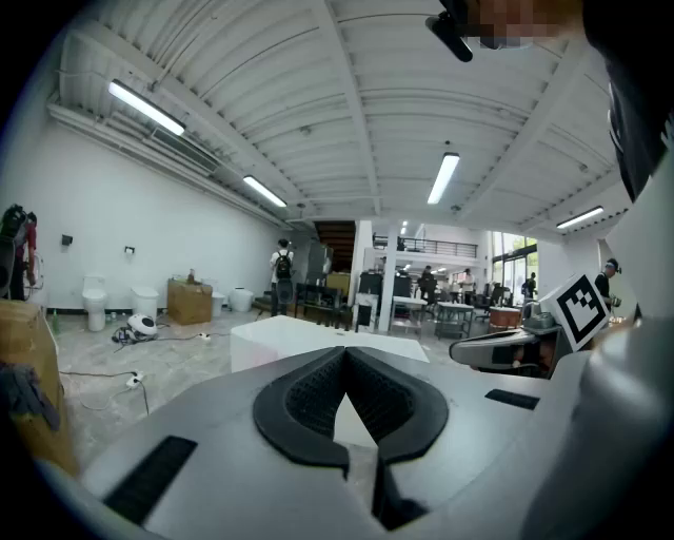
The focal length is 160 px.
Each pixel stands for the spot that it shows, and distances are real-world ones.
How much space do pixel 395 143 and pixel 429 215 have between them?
227.1 centimetres

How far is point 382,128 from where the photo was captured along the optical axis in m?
1.527

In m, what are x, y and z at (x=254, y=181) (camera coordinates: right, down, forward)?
(-1.530, -1.494, 2.348)

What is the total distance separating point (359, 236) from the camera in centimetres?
426.5

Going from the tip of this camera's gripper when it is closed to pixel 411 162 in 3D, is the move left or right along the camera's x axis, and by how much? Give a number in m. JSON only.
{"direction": "right", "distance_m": 1.032}

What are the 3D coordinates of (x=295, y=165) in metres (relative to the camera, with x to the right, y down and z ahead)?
(-0.821, -1.789, 2.415)

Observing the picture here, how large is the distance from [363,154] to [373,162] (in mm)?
234

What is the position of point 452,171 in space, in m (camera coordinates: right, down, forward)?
(1.413, -1.250, 1.623)

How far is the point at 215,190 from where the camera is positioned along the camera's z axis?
2448 millimetres

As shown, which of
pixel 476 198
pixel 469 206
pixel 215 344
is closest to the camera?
pixel 215 344

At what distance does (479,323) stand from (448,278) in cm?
189.2

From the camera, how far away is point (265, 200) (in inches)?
150.86

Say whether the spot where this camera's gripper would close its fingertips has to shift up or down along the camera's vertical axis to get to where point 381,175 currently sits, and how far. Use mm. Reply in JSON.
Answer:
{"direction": "up", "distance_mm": 1666}

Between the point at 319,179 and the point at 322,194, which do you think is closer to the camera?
the point at 319,179

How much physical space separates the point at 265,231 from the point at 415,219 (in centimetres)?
424.2

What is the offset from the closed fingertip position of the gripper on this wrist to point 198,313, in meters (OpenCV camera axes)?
(-2.451, 0.721, 1.981)

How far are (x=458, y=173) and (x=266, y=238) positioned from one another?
5020mm

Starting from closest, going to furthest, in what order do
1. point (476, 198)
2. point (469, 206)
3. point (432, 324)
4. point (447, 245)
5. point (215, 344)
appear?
point (215, 344), point (476, 198), point (469, 206), point (432, 324), point (447, 245)

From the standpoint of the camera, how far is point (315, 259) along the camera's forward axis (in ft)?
14.569

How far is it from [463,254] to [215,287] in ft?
24.467

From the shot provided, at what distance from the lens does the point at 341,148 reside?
1.982m

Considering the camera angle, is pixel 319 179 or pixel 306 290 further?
pixel 306 290

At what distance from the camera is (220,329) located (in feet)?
7.049

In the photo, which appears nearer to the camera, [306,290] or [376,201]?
[376,201]

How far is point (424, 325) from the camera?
3.821 m

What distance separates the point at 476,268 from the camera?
4759 mm

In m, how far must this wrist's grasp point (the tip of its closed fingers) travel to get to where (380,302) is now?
3.944
